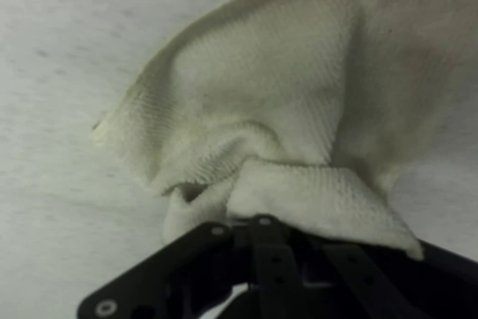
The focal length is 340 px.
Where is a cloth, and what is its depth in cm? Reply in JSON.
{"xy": [278, 115], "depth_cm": 14.6}
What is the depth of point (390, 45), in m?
0.136
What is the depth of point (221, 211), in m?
0.165
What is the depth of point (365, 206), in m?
0.127
